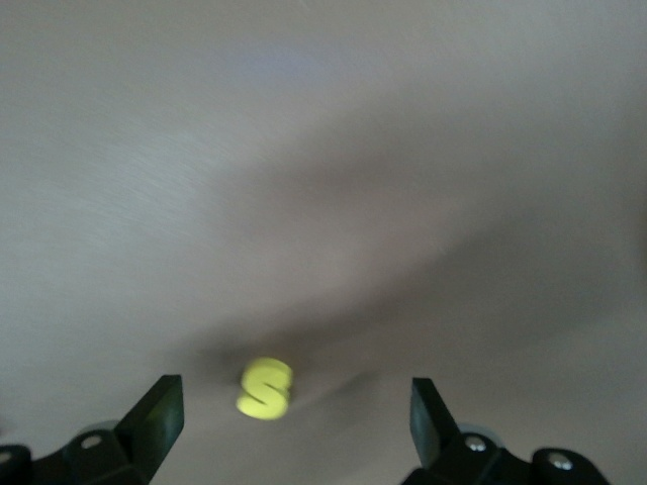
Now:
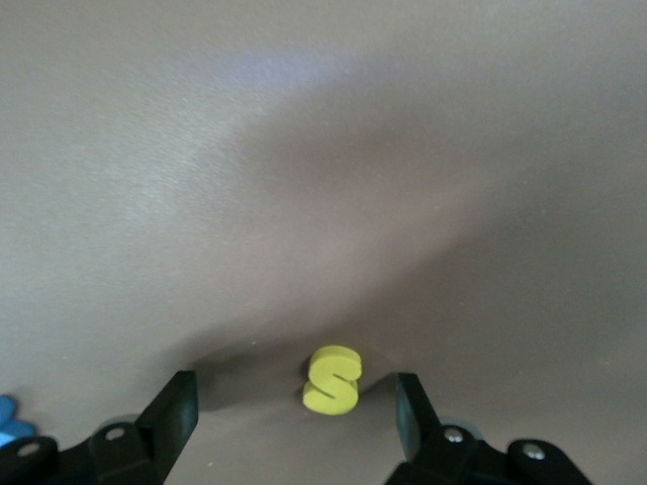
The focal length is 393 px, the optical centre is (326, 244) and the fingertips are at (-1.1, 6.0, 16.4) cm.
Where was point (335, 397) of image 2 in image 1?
[266, 403]
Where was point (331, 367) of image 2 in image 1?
[263, 377]
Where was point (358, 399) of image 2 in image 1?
[289, 406]
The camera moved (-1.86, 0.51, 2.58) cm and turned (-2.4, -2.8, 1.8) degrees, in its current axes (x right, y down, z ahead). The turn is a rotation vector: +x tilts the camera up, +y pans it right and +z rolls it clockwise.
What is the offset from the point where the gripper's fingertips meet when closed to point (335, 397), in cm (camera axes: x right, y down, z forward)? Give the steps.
Match in image 1: (266, 403)
Lens distortion: small
Without the rotation = (266, 403) rotated by (2.4, 2.8, -1.8) degrees = (291, 385)
Parallax in x = 291 - 335 = -44 px
Pixels from centre = 291 - 326 = -35 px
Depth = (focal length * move right - pixels from centre * move ahead) / parallax = (393 * (-1.86) - (-35) * 2.58) / (-44) = (-730.98 - (-90.3)) / (-44) = -640.68 / (-44) = 14.6 cm
Right of the camera = (x - centre x) * depth / focal length = (335 - 326) * 14.6 / 393 = 0.3 cm
Down from the camera = (y - centre y) * depth / focal length = (397 - 244) * 14.6 / 393 = 5.7 cm
From the fingertips = (right, down, depth) - fingertips = (0.3, 5.7, 14.6) - (-1.1, 6.0, 16.4) = (1.4, -0.3, -1.8) cm
Between the fingers? yes
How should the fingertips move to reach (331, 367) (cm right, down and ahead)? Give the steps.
Match in image 1: (263, 377)
Lens distortion: small
Without the rotation = (263, 377) rotated by (2.4, 2.8, -1.8) degrees = (287, 360)
Parallax in x = 287 - 331 = -44 px
Pixels from centre = 287 - 326 = -39 px
Depth = (focal length * move right - pixels from centre * move ahead) / parallax = (393 * (-1.86) - (-39) * 2.58) / (-44) = (-730.98 - (-100.62)) / (-44) = -630.36 / (-44) = 14.3 cm
Right of the camera = (x - centre x) * depth / focal length = (331 - 326) * 14.3 / 393 = 0.2 cm
Down from the camera = (y - centre y) * depth / focal length = (367 - 244) * 14.3 / 393 = 4.5 cm
From the fingertips = (right, down, depth) - fingertips = (0.2, 4.5, 14.3) - (-1.1, 6.0, 16.4) = (1.3, -1.5, -2.1) cm
Between the fingers? maybe
